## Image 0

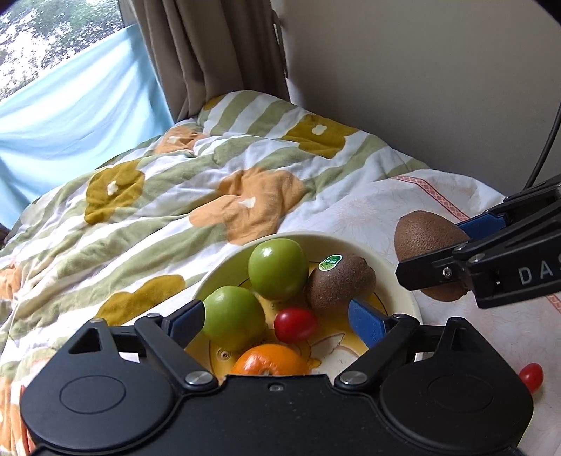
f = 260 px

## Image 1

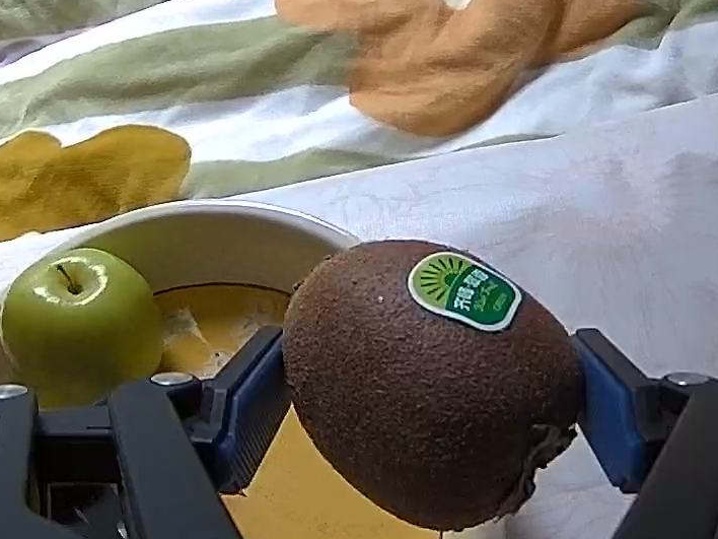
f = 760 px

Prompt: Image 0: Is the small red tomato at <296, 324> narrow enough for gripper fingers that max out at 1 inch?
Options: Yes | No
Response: No

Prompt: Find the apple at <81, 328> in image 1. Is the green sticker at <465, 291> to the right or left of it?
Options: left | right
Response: right

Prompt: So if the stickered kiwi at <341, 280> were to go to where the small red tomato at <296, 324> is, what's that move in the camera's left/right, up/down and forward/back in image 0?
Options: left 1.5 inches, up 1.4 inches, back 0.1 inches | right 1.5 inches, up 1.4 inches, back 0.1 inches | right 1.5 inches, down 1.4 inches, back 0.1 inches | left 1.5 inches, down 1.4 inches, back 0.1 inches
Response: left 1.5 inches, down 1.4 inches, back 0.1 inches

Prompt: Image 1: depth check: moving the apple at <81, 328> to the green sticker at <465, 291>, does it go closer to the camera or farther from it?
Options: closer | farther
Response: closer

